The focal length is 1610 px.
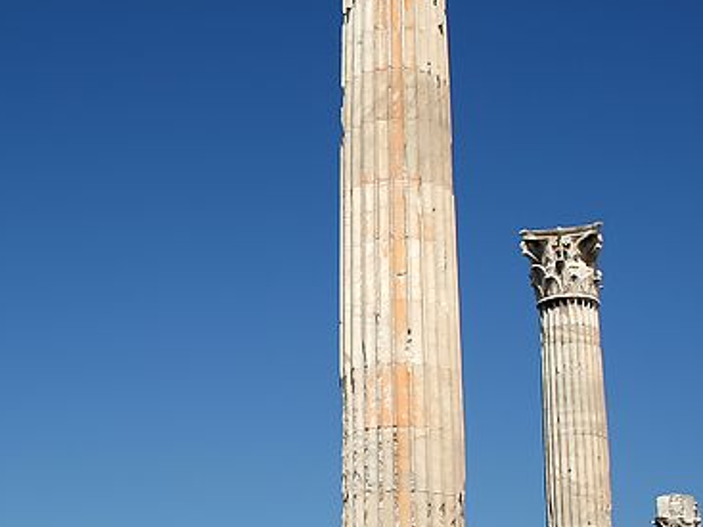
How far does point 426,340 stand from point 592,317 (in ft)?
41.9

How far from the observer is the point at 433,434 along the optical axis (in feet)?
56.1

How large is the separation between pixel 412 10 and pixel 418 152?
1.79m

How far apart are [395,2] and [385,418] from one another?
4868 millimetres

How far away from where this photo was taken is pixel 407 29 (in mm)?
18569

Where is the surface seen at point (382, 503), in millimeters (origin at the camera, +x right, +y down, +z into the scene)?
(318, 2490, 16820)

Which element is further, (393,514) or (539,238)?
(539,238)

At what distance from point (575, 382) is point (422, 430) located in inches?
482

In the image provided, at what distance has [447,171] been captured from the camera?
59.8 feet

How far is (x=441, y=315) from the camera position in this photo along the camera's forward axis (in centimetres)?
1761

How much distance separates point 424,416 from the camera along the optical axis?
56.2ft

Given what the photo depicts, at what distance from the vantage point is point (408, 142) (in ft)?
59.1

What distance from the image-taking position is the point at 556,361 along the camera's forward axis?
29147 millimetres

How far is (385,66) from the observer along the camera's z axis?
18.4m

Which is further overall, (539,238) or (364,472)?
(539,238)

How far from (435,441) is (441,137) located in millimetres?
3495

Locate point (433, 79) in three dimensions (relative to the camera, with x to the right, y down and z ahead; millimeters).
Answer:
(915, -2070, 18527)

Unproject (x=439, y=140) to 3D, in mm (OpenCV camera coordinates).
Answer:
(968, -1360, 18249)

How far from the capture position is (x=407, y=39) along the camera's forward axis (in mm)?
18517

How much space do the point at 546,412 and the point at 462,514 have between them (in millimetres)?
11933
